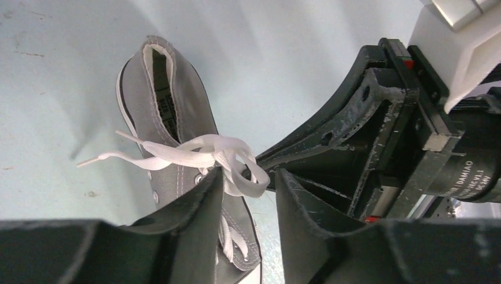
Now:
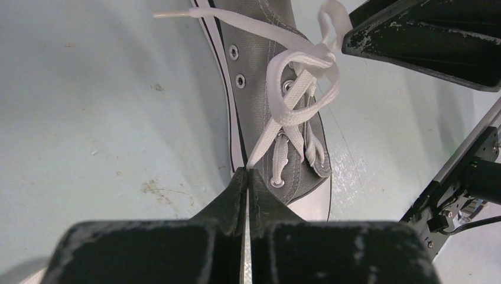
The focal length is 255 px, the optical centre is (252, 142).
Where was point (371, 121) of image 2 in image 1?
hidden
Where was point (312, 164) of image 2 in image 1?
[231, 261]
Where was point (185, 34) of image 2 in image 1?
[119, 147]
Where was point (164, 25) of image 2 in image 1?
[99, 142]
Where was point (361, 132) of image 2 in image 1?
hidden
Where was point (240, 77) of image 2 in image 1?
[156, 193]
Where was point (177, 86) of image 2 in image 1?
[110, 191]
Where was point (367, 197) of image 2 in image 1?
hidden
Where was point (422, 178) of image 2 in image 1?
hidden
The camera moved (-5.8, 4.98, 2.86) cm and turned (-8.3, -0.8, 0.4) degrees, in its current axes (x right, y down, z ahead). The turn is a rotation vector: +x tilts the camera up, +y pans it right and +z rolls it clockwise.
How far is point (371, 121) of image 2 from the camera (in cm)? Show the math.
In image 1: hidden, so can't triangulate
Depth by eye ~ 28.9 cm
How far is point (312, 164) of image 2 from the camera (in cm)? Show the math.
In image 1: (231, 261)
Lens distortion: small
With the camera's turn undone = (231, 261) rotated by (8.3, 0.8, -0.4) degrees = (236, 219)
Shift in x = 236 - 312 = -76 px
Pixels from centre = 236 - 252 = -16 px
Depth = (focal length * move right - pixels from centre * move ahead) / shift = (255 * (-5.8) - (-16) * 2.86) / (-76) = (-1479 - (-45.76)) / (-76) = -1433.24 / (-76) = 18.9 cm
